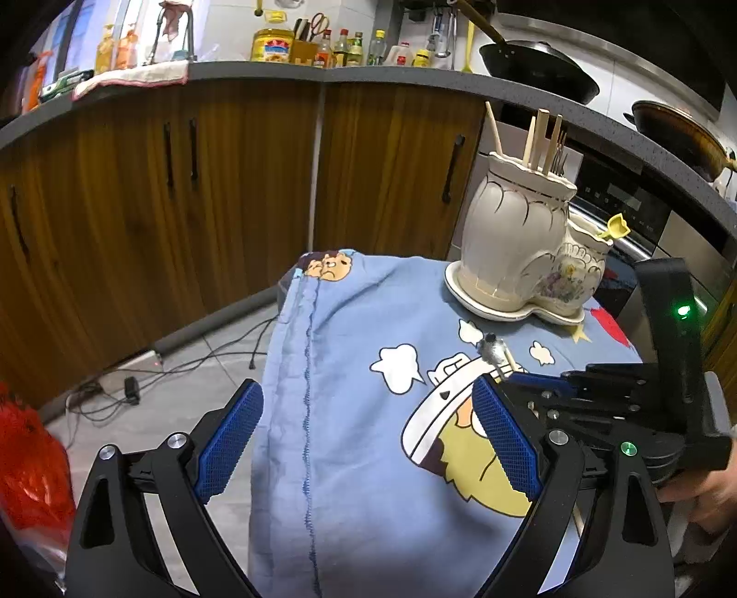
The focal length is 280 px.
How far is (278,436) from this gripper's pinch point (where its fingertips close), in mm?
67

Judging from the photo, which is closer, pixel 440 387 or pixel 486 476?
pixel 486 476

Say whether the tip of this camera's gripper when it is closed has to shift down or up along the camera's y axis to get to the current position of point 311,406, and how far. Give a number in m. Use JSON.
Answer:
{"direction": "down", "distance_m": 0.028}

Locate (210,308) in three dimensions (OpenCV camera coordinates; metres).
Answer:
(-0.468, 0.014, 0.748)

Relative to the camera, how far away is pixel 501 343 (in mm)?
242

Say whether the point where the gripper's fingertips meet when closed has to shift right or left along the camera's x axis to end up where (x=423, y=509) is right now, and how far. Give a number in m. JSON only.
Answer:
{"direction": "right", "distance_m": 0.030}

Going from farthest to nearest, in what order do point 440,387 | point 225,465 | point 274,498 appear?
point 440,387
point 274,498
point 225,465

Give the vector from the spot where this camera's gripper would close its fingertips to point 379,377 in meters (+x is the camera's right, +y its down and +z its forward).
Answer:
(0.008, 0.016, 0.061)

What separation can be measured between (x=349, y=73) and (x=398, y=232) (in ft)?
1.43

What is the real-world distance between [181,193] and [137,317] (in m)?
0.33

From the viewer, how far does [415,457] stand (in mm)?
148

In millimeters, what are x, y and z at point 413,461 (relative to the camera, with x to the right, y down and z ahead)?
(26, 91, 146)

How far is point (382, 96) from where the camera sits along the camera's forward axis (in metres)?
0.53

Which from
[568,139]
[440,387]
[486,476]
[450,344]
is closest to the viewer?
[486,476]

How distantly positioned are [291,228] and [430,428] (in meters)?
0.79

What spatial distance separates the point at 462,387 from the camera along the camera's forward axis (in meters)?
0.20

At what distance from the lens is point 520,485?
0.210ft

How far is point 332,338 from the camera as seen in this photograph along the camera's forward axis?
21.2 centimetres

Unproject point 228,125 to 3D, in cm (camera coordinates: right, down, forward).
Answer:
(-32.8, -41.7, 50.7)

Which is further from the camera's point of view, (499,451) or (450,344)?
(450,344)

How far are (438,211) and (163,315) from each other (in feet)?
2.43

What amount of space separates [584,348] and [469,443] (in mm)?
205

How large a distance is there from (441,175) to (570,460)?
58.3 centimetres

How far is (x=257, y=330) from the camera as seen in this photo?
2.875 feet

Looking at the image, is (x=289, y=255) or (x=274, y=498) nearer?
(x=274, y=498)

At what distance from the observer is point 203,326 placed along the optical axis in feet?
2.54

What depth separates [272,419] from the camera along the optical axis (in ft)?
0.51
